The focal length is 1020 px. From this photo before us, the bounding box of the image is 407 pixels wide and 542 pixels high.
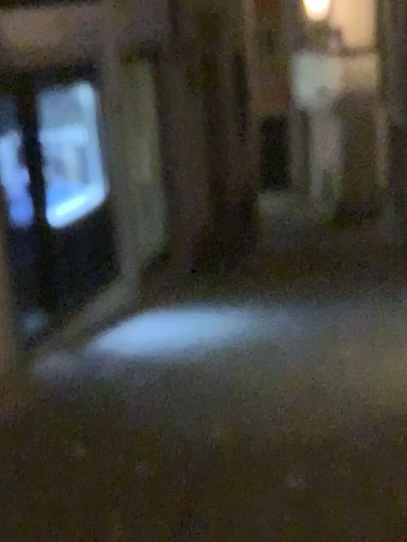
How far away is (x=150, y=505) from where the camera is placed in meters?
4.31

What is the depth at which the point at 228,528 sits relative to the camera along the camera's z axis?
13.4 feet

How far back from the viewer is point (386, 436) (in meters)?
4.84

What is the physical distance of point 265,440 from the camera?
4.92 meters
